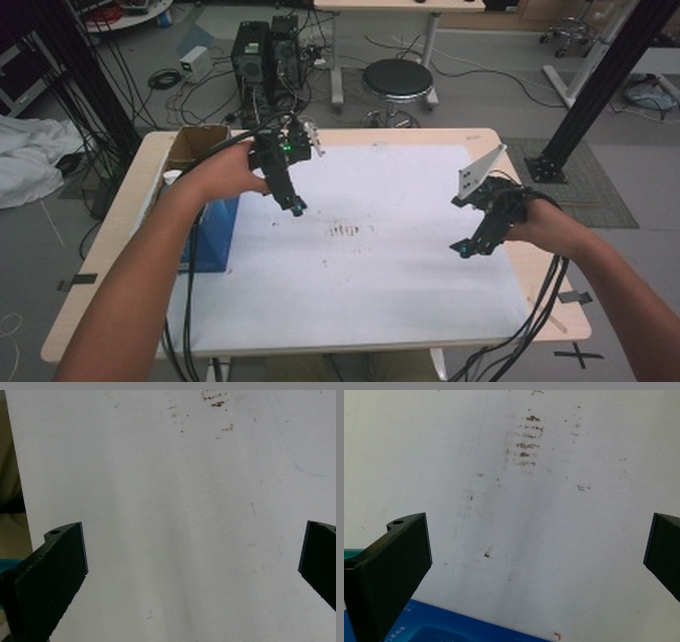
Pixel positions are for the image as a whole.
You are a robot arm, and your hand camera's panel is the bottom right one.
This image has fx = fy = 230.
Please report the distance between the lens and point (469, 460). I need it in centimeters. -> 29.3 centimeters
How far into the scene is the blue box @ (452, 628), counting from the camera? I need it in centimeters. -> 27.1 centimeters
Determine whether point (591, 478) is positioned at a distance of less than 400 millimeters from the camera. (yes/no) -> Yes
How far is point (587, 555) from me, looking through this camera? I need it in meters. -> 0.277 meters
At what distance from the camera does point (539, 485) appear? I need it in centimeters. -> 28.2 centimeters
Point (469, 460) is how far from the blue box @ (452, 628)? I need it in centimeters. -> 20.6 centimeters
